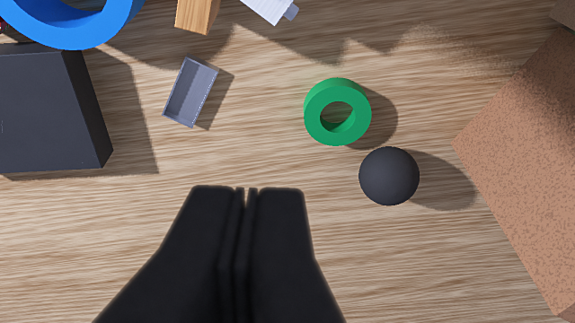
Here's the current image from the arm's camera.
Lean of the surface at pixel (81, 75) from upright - 0°
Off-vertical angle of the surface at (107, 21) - 90°
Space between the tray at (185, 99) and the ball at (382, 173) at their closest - 15.6 cm
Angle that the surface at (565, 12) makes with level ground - 90°
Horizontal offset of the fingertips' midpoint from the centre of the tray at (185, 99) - 12.8 cm
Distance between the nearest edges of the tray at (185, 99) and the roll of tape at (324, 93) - 8.2 cm
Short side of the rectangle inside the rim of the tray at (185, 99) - 2.7 cm
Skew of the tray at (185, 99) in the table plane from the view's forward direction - 28°
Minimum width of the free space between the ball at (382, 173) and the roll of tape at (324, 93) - 2.0 cm
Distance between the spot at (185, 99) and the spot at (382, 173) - 19.2 cm
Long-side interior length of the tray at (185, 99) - 6.0 cm
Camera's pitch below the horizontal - 57°
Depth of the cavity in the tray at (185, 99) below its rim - 0.8 cm
